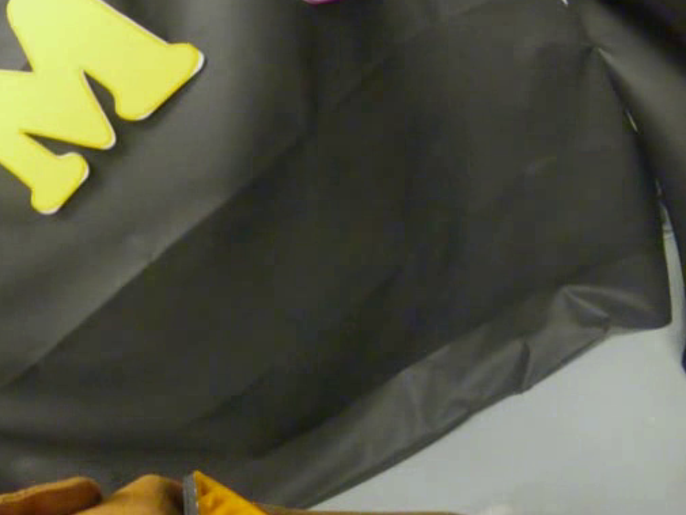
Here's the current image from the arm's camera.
the spot at <160, 44> depth (from camera): 51.8 centimetres
the spot at <323, 257> vs the spot at <285, 158> nearer: the spot at <285, 158>
depth at the spot at <179, 245>: 64.7 centimetres
